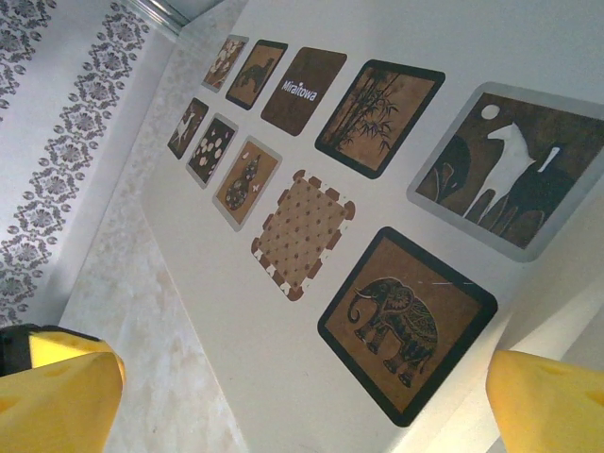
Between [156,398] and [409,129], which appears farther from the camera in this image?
[156,398]

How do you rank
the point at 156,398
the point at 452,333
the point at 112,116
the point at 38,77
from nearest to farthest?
the point at 452,333
the point at 156,398
the point at 38,77
the point at 112,116

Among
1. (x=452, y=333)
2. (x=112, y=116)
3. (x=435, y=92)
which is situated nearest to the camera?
(x=452, y=333)

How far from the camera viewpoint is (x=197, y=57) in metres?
0.545

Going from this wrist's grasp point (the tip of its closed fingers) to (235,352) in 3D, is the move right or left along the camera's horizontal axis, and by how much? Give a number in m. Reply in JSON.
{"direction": "left", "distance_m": 0.026}

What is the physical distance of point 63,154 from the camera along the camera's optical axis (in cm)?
62.5

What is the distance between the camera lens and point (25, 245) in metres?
0.607

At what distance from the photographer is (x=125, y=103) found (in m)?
0.679

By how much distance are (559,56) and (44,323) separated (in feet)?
2.548

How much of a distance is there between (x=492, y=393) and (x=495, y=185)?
0.171 ft

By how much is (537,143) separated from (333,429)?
8.9cm

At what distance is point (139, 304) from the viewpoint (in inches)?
16.01

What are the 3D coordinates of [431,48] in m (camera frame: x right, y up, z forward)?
(0.041, 0.058, 0.118)

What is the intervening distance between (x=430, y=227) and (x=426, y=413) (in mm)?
46

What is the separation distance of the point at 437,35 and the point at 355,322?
0.307 ft

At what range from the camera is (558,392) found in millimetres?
70

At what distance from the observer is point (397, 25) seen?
0.432 feet

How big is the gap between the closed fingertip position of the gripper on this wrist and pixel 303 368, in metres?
0.022

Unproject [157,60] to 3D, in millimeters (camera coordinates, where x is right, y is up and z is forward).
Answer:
(-277, 324, 703)

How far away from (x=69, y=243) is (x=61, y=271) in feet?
0.168

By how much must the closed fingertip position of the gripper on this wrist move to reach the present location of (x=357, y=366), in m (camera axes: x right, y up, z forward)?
(0.014, -0.002, 0.008)

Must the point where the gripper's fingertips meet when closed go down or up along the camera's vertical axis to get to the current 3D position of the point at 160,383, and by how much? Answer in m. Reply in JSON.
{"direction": "down", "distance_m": 0.099}

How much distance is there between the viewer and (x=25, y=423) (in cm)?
6.3

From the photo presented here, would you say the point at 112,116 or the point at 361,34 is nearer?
the point at 361,34

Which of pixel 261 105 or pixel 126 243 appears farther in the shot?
pixel 126 243

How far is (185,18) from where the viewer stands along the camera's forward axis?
689mm

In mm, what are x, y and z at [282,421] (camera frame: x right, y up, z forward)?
(-6, -59, 113)
